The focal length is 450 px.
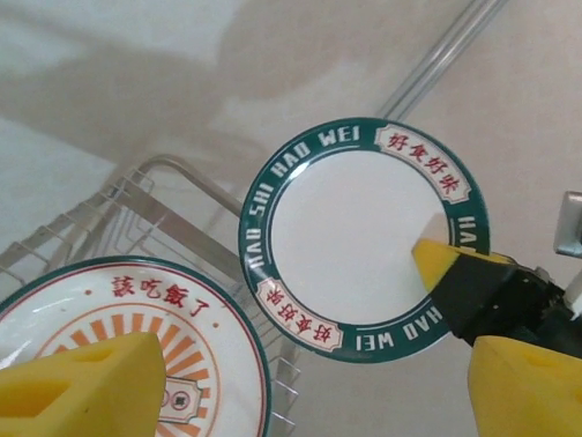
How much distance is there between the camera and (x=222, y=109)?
2.003ft

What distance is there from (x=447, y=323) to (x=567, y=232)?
0.094 metres

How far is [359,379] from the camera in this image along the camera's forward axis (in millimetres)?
820

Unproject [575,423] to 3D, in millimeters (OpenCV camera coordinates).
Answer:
(38, 27, 58)

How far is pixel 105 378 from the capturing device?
0.074 metres

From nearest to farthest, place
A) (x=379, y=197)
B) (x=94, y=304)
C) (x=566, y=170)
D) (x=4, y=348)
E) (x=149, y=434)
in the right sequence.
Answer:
(x=149, y=434) < (x=4, y=348) < (x=94, y=304) < (x=379, y=197) < (x=566, y=170)

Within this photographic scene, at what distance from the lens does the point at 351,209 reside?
0.335 metres

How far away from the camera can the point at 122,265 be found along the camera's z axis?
0.284m

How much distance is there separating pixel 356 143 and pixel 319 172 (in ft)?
0.112

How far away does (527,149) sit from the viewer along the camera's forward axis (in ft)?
2.307

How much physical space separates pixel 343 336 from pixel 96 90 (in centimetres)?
37.1

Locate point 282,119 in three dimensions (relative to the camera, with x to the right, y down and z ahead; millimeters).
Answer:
(-13, -151, 692)

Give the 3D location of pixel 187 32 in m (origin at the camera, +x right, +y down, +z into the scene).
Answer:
(-0.113, -0.204, 0.500)

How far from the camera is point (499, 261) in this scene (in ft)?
0.930

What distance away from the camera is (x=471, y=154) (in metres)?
0.754

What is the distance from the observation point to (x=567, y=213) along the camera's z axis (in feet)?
0.898

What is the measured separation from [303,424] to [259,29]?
712 mm

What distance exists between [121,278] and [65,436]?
235 mm

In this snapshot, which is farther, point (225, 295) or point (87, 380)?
point (225, 295)

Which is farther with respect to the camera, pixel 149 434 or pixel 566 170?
pixel 566 170

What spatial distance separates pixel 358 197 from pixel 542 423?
0.273 meters

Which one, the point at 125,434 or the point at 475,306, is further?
the point at 475,306

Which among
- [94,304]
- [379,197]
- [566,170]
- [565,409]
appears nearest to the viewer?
[565,409]
